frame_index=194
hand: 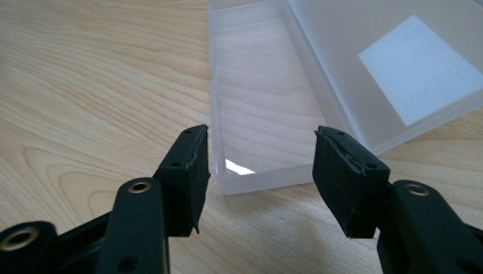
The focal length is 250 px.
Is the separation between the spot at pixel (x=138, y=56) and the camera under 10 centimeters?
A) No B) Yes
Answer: A
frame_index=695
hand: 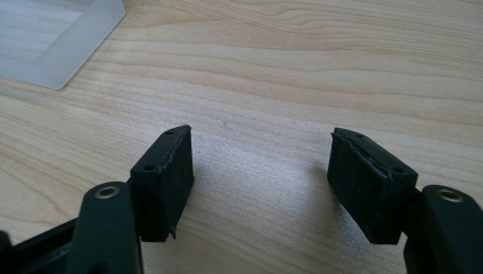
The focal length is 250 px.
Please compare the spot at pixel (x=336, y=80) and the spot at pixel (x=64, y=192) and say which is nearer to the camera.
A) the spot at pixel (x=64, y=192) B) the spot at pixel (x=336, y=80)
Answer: A
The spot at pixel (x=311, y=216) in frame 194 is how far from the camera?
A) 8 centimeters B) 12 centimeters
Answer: B
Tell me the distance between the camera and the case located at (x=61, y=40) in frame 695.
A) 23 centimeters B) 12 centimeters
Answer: B
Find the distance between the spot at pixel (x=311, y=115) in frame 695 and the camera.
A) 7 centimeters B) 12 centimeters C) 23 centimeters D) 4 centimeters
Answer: B
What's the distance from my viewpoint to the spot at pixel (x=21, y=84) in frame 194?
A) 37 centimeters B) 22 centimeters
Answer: B
